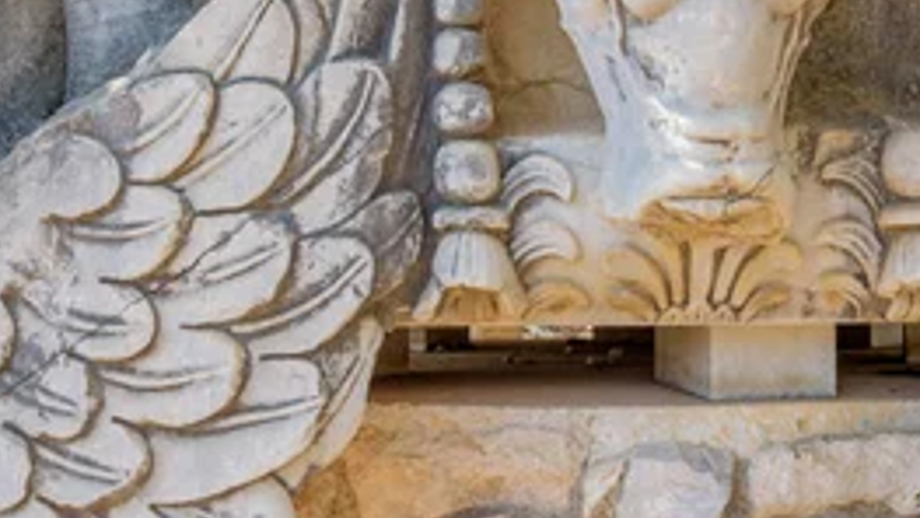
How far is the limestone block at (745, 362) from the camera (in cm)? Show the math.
Edges: (652, 364), (837, 360)
Real span ≈ 21.8 cm
Span in pixels = √((837 - 652)² + (364 - 360)²) = 185 px
Focal length ≈ 1750 px
Distance from the camera = focal length · real span / span in pixels = 1750 · 21.8 / 185 = 206.2 cm
